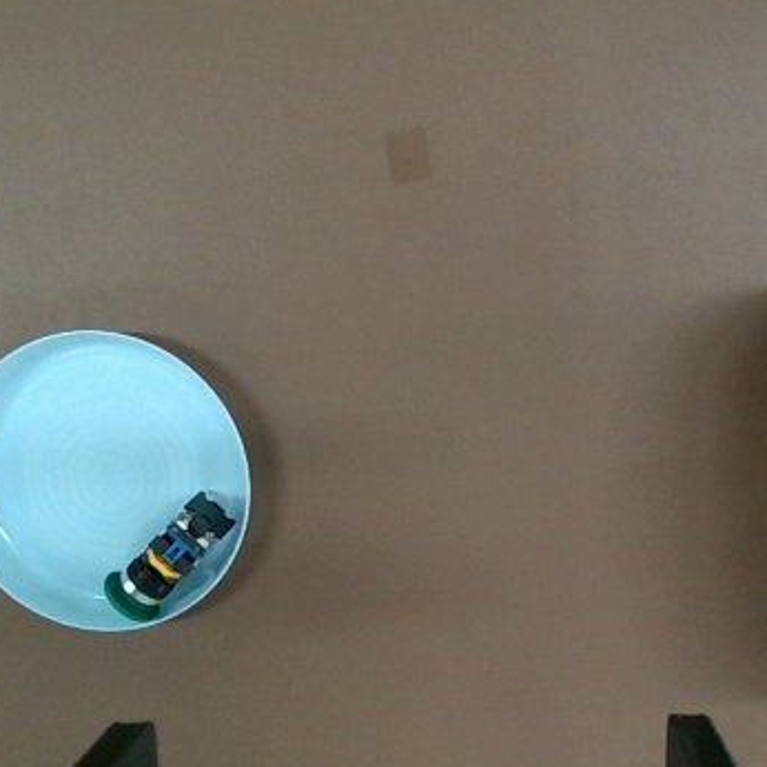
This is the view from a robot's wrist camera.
How far is the light blue plate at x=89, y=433 in front of your fingers, counting only the gripper's forward direction?
0.368m from the fingertips.
What lateral offset do the fingertips have to make up to be aligned with the light blue plate?
Just about 0.227m left.
Gripper vs the light blue plate in the camera picture: move up or move down to point straight at it?
Up in the wrist-cam view.
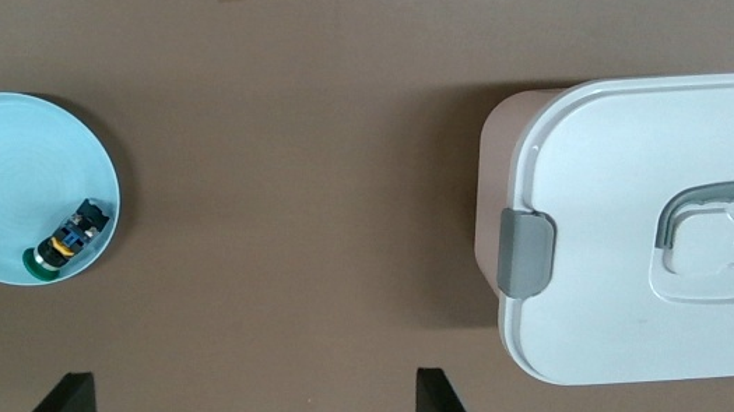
How far is the light blue plate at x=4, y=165 in front of your fingers, counting only the gripper's forward direction?
0.344m from the fingertips.
What lateral offset do the fingertips have to make up to be aligned with the light blue plate?
Just about 0.261m left.
Gripper vs the light blue plate in the camera picture: move up or move down to point straight at it?
Up in the wrist-cam view.
